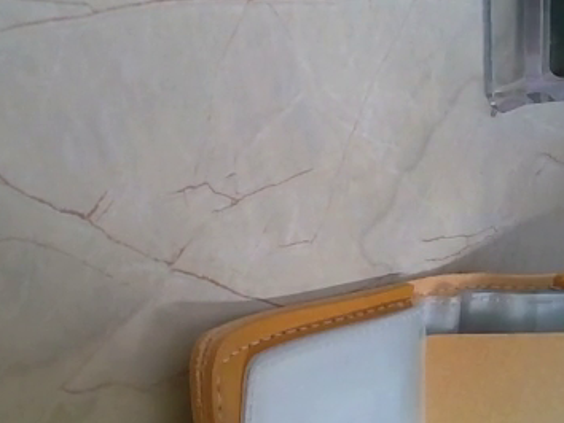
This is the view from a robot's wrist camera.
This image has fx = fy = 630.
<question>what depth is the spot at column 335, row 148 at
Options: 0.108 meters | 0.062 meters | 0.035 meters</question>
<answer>0.108 meters</answer>
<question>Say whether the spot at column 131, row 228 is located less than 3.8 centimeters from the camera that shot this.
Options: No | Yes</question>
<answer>No</answer>
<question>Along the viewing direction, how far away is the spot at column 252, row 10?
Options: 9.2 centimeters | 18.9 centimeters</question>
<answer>9.2 centimeters</answer>
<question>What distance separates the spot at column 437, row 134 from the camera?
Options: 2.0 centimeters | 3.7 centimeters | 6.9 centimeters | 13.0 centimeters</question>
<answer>13.0 centimeters</answer>
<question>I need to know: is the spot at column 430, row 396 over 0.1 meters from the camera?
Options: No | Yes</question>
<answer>Yes</answer>
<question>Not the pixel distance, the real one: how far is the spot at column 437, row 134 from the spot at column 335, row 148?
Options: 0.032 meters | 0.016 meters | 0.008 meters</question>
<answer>0.032 meters</answer>
